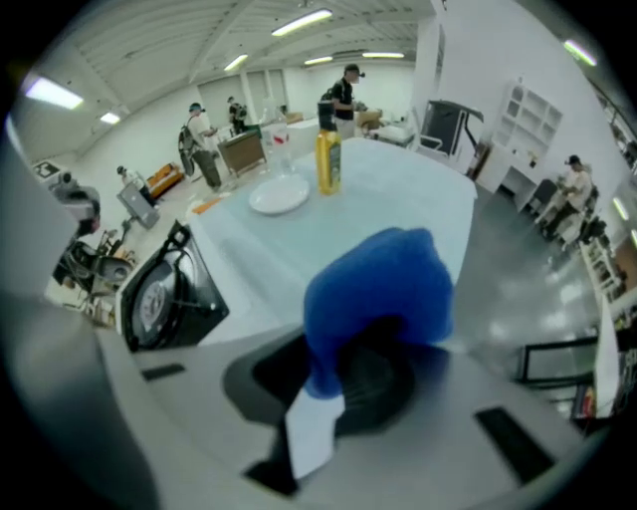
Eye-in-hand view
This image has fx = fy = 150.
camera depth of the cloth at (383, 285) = 7.6 centimeters
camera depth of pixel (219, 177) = 236.9 centimeters
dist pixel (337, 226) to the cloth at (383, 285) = 21.8 centimeters
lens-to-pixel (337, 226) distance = 28.4 centimeters
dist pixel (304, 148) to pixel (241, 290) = 388.0 centimeters
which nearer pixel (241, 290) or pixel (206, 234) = Pixel (241, 290)
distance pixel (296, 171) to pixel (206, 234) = 31.3 centimeters
